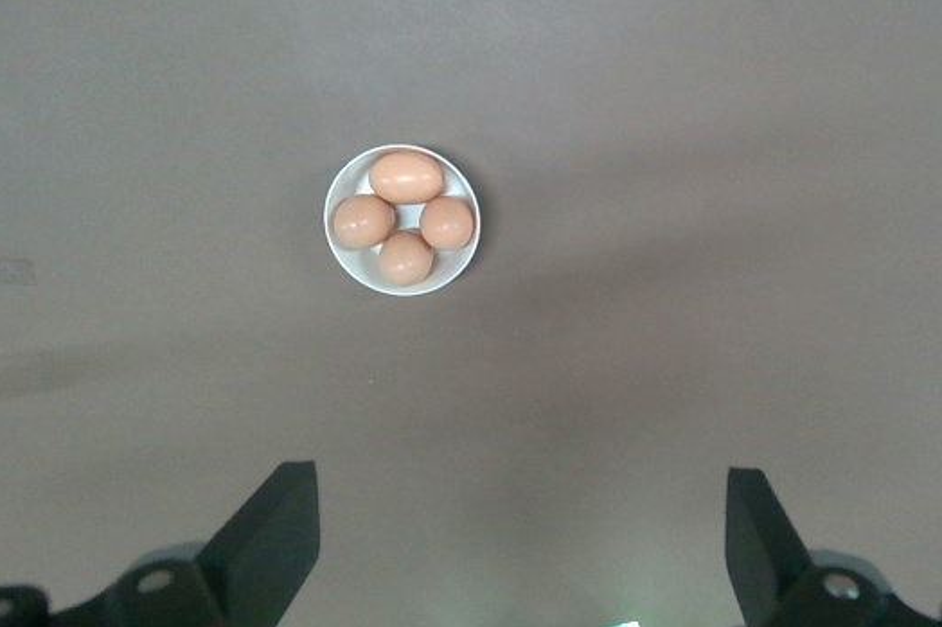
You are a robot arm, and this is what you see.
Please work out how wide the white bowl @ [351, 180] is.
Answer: 4.8 in
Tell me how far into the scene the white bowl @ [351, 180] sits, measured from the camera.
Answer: 21.6 in
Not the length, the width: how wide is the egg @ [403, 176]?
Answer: 2.2 in
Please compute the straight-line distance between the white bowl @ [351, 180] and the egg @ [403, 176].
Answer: 1.9 in
